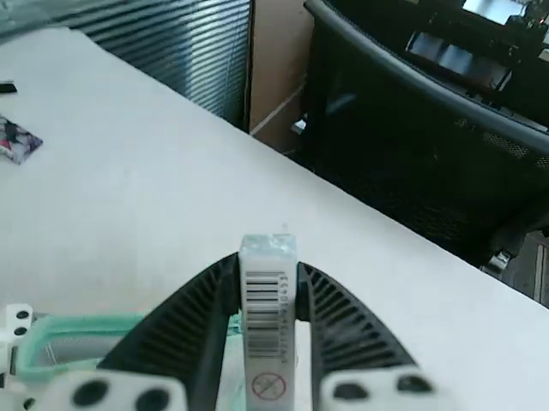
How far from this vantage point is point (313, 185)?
1.924ft

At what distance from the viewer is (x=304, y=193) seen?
57.2cm

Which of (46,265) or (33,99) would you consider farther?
(33,99)

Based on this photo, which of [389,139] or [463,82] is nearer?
[389,139]

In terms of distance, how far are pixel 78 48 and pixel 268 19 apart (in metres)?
0.618

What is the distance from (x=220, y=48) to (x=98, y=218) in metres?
0.909

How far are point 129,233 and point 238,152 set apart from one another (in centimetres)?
21.2

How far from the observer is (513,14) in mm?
1040

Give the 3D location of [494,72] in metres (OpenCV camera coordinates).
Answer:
(0.626, -0.397, 1.150)

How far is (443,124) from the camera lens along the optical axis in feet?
1.798

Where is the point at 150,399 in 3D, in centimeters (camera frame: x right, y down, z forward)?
(-2.3, 3.3, 6.7)

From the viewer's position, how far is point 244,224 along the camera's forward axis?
1.672 ft

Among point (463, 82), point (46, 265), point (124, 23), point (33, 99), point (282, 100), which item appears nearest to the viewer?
point (46, 265)

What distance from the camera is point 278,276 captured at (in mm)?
122

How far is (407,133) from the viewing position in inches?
24.02

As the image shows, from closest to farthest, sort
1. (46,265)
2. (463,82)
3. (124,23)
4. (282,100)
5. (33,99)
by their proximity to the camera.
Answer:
(46,265)
(33,99)
(124,23)
(463,82)
(282,100)

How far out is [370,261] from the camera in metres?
0.511

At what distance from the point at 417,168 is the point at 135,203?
1.474ft

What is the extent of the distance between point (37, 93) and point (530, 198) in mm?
755

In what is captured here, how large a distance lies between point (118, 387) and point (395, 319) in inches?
17.16

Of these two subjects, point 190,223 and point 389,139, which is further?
point 389,139

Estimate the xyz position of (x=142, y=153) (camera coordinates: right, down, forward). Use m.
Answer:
(-0.202, -0.075, 0.557)

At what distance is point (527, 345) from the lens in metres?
0.474
